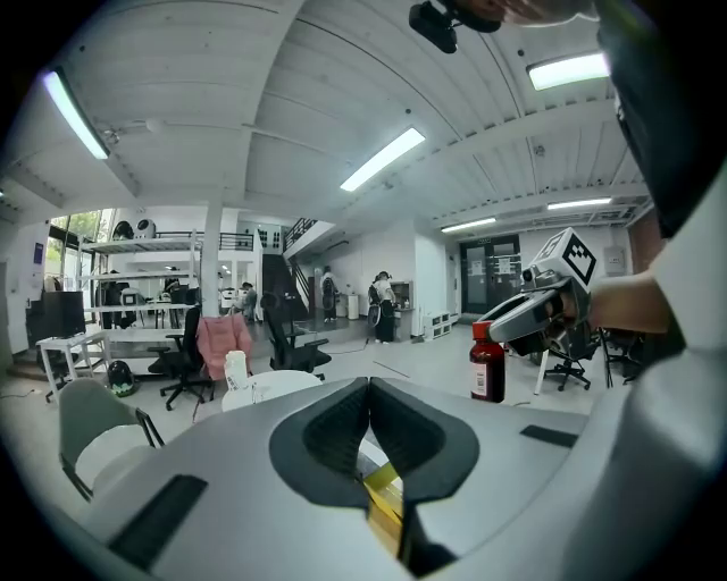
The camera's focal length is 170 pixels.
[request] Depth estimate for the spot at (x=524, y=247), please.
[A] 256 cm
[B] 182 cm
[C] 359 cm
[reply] C
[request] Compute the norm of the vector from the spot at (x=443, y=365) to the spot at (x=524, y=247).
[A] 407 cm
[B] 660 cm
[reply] A
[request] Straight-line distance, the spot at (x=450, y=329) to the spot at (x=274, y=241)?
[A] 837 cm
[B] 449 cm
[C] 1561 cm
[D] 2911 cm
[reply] A
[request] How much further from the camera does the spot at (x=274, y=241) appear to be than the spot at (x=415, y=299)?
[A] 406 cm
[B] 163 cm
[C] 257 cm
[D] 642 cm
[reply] A
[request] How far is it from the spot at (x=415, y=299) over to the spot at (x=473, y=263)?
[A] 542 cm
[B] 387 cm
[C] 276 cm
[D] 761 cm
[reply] C
